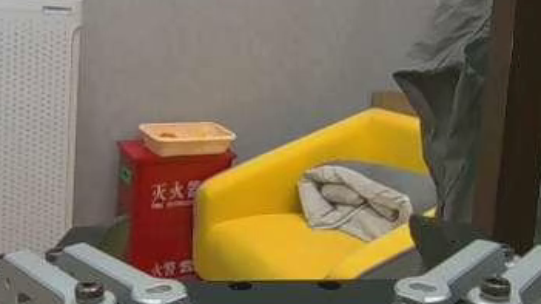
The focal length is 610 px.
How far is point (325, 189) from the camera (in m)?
1.551
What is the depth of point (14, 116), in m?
1.281
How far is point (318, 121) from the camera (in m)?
2.081
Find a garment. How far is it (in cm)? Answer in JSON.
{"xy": [341, 199], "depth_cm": 152.3}
